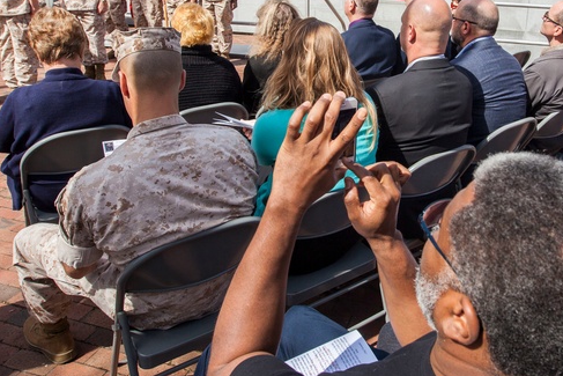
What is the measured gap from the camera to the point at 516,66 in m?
3.18

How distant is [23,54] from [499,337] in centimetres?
651

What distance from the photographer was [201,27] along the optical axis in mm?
3555

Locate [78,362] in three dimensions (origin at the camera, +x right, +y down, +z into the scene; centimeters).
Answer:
(-86, 75, 276)

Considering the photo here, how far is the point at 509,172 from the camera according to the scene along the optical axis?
880 millimetres

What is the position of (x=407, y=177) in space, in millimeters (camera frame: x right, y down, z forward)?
(296, -24, 1230)

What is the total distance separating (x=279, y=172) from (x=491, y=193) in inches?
15.3

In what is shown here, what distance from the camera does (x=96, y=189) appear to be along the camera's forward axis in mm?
1873

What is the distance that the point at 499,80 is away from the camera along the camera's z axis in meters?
3.18

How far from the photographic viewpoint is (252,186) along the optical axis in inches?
81.2

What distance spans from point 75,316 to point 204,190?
1.49 metres

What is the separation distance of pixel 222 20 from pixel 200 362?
729cm

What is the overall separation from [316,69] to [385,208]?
136 centimetres

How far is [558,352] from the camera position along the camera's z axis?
799 mm

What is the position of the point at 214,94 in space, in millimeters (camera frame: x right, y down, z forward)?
(-421, -627, 3630)

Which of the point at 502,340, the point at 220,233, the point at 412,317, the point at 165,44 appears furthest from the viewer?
the point at 165,44

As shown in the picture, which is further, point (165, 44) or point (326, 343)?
point (165, 44)

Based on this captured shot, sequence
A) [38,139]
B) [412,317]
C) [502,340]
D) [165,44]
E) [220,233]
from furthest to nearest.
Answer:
[38,139] > [165,44] > [220,233] > [412,317] > [502,340]

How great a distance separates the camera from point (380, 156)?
2.84 metres

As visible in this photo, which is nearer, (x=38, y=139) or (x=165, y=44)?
(x=165, y=44)

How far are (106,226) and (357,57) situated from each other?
2.79 meters

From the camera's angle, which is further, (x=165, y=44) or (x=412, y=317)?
(x=165, y=44)

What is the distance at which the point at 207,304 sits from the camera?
2.16m
